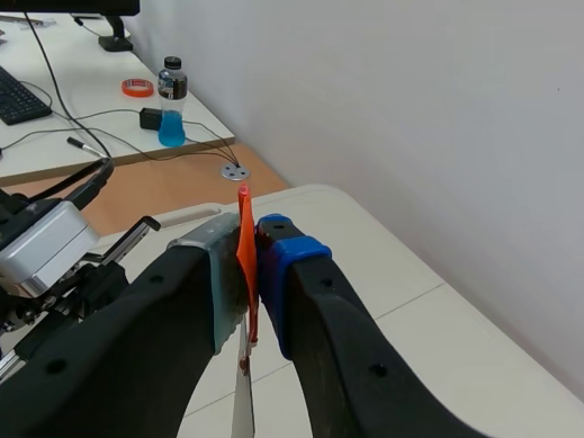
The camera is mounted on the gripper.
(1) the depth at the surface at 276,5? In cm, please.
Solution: 96.3 centimeters
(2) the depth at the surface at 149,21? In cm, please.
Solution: 152.3 centimeters
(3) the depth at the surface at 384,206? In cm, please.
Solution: 86.4 centimeters
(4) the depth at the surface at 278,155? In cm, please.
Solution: 111.1 centimeters
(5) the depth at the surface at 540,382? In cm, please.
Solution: 52.1 centimeters
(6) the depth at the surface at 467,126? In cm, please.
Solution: 67.7 centimeters
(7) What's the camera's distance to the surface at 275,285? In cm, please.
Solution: 10.6 centimeters
